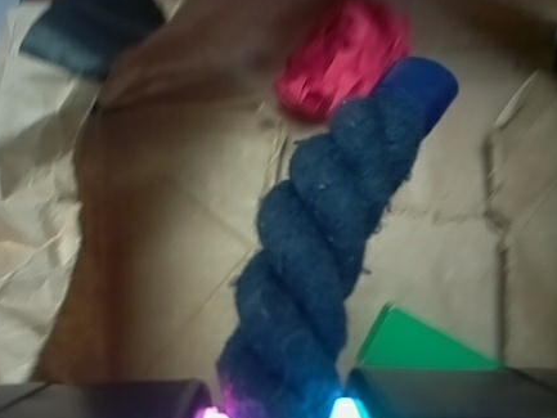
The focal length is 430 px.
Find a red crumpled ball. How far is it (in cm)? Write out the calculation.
Pixel: (340, 52)
Edges: (286, 111), (389, 9)
Size in pixels = √((389 − 286)² + (111 − 9)²) = 145 px
True size ≈ 6.3 cm
Distance from the camera = focal length × true size / size in pixels = 430 × 6.3 / 145 = 18.7 cm
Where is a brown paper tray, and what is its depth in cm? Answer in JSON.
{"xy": [26, 266], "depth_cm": 10.9}
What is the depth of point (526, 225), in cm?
19.8
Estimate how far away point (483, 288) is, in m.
0.198
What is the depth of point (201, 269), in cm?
20.8
